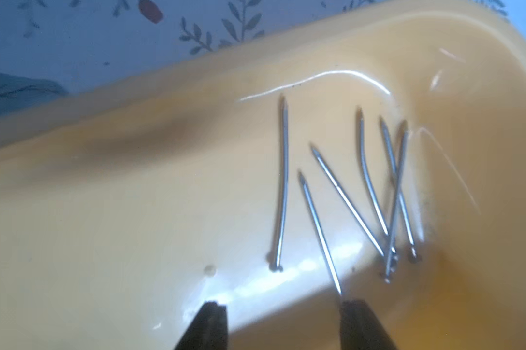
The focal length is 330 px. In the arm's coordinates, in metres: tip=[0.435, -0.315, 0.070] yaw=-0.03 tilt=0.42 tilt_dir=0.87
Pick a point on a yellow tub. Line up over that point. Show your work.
Yellow tub: at (67, 246)
Spot straight below the gripper: (247, 236)
Offset right in the picture ~ -0.071 m
Offset up in the picture ~ 0.004 m
Picture right, in the arm's axes = (cos(yaw), sin(yaw)) = (cos(-0.03), sin(-0.03)) = (1.000, -0.030)
Picture up, in the arm's axes = (-sin(yaw), cos(yaw)) = (0.030, 1.000)
Move = offset right * picture right + offset up * picture up = -0.071 * (1.000, -0.030) + 0.004 * (0.030, 1.000) = (-0.071, 0.006) m
Target = tip + move = (0.435, -0.315) + (-0.071, 0.006) = (0.364, -0.309) m
Distance to move = sqrt((-0.071)**2 + 0.006**2) = 0.071 m
Lined up already (within 0.02 m)? 0.071 >= 0.02, so no
